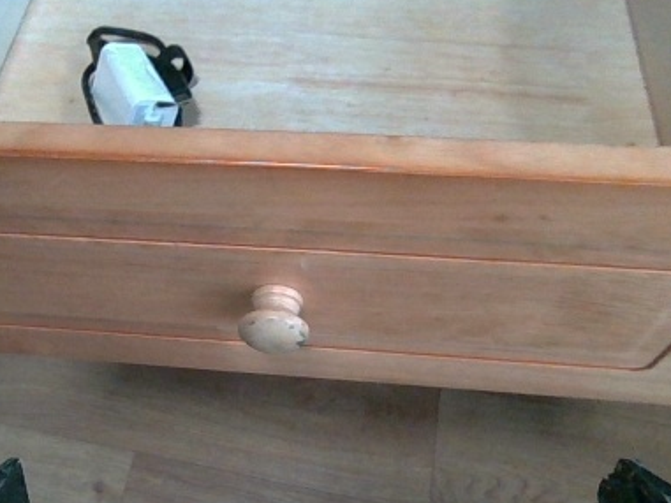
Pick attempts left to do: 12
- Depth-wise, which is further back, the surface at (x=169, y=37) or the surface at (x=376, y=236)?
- The surface at (x=169, y=37).
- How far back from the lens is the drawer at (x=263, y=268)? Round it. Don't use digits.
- Nine inches.
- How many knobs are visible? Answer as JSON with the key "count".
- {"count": 1}
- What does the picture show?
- An open wooden drawer with a round knob, seen from above, holding a white object with a black strap or cord around it.
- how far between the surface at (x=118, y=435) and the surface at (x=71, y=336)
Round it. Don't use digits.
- Twelve inches.
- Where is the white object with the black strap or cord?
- It is inside the open wooden drawer.
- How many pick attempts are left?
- There are 12 pick attempts left.
